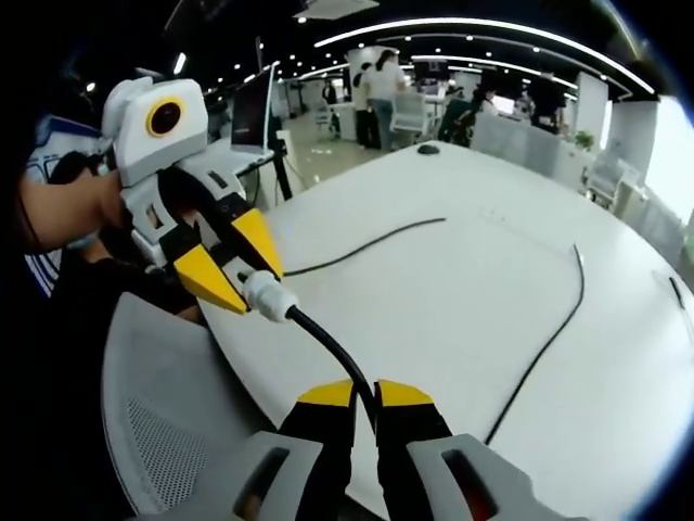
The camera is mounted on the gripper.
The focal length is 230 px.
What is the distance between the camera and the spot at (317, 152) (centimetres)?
358.2 centimetres.
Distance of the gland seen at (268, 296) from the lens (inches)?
4.2 inches.
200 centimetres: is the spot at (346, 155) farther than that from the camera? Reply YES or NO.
YES.
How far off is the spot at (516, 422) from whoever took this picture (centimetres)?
18.0 centimetres.
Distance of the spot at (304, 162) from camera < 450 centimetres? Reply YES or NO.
YES.
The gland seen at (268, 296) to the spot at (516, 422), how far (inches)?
11.8 inches.
